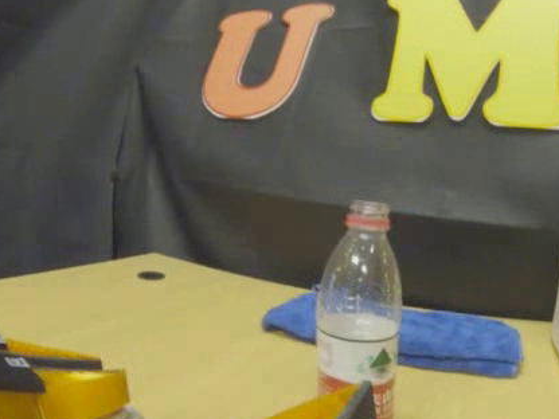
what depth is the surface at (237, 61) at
Relative to the camera, the surface at (237, 61) sits at a depth of 981 millimeters.
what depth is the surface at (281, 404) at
Relative to the camera, the surface at (281, 404) sits at a depth of 384 millimeters.
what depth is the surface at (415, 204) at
Relative to the camera, the surface at (415, 204) sits at a depth of 668 millimeters.
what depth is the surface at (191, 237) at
Relative to the camera, the surface at (191, 237) sits at a depth of 1040 millimeters.
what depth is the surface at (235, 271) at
Relative to the camera, the surface at (235, 271) sits at a depth of 949 millimeters.
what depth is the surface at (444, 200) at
Relative to the camera, the surface at (444, 200) sits at a depth of 638 millimeters.
